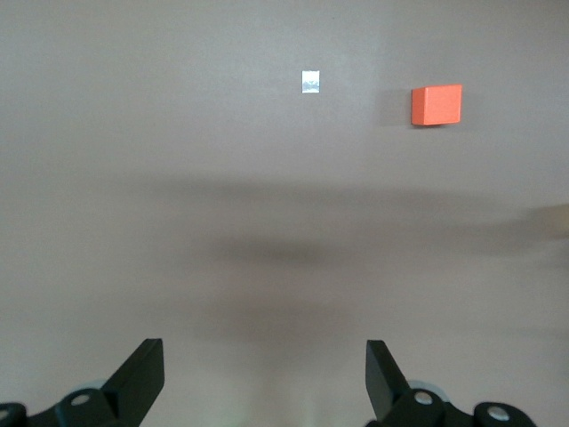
[request] In this wrist-cam shot, should you move up or down to point straight at the block seen at (436, 102)?
[a] up
[b] down
[reply] [a]
[request] Checking alignment with the block seen at (436, 102): does the arm go left or right?
[a] left
[b] right
[reply] [b]
[request] Determine if the end effector, advanced 5.2 inches along its pointing direction, would still be short of the block seen at (436, 102).
[a] Yes
[b] No
[reply] [a]
